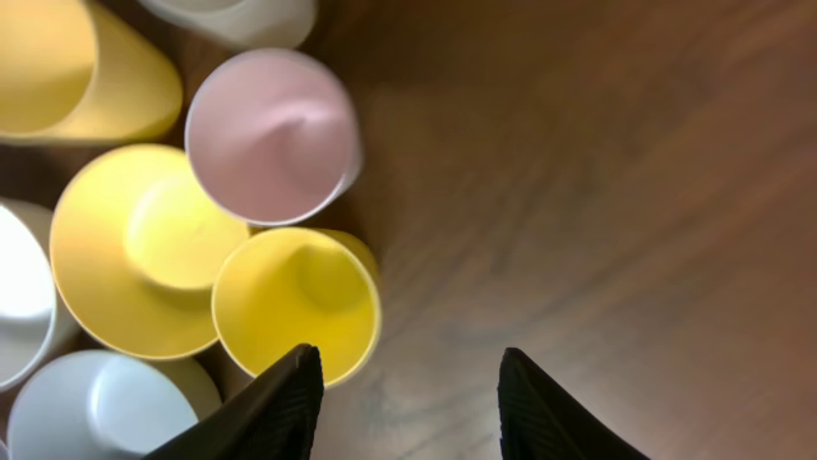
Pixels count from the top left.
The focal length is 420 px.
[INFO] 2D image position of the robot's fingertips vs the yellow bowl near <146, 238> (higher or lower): lower
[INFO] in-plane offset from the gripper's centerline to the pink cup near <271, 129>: 3 in to the left / 1 in up
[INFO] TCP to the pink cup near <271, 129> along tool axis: 7 in
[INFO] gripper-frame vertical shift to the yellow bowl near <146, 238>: 2 in down
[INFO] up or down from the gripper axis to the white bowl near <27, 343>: down
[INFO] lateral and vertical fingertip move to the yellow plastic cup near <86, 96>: 6 in to the left / 2 in up
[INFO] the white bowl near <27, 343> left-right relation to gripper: left
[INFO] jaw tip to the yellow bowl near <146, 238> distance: 10 in
